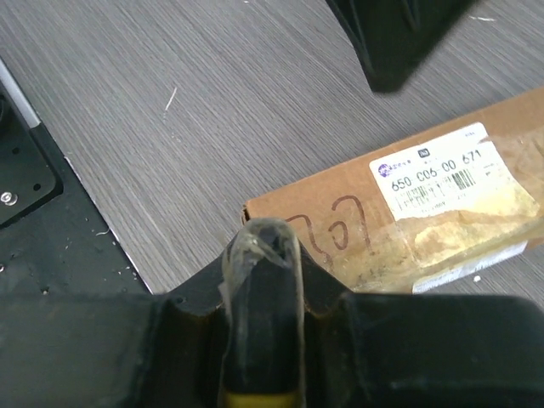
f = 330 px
Let me know the depth of pixel [290, 317]. Measure in millimetres. 63 millimetres
What's the camera's distance to pixel [211, 37] in millimetres? 308 millimetres
In the actual world, pixel [290, 317] is how far from pixel [121, 288] in millimetres? 214 millimetres
Estimate how far from the lens pixel [121, 288] is. Measure in millimetres. 240 millimetres
Is pixel [293, 166] at less than 400 millimetres from the camera? yes
Measure how far pixel [40, 78] and pixel [293, 166] are from each other. Measure in millimetres. 247 millimetres
What's the depth of pixel [182, 144] in this frame in millimetres? 275 millimetres
Need depth of pixel [408, 111] from the camera. Measure in millimetres. 277 millimetres
